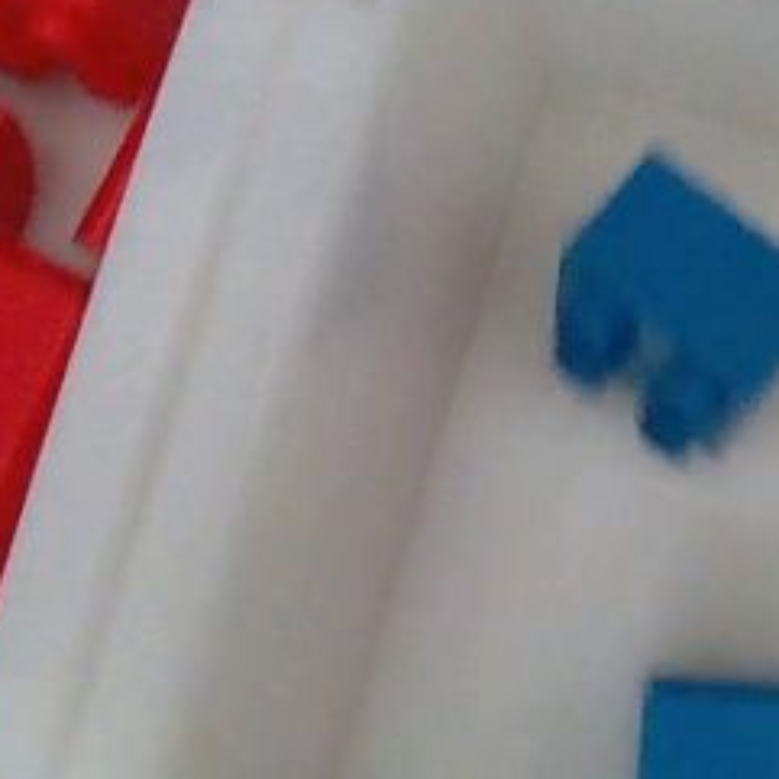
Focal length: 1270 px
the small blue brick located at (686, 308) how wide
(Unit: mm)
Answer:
32 millimetres
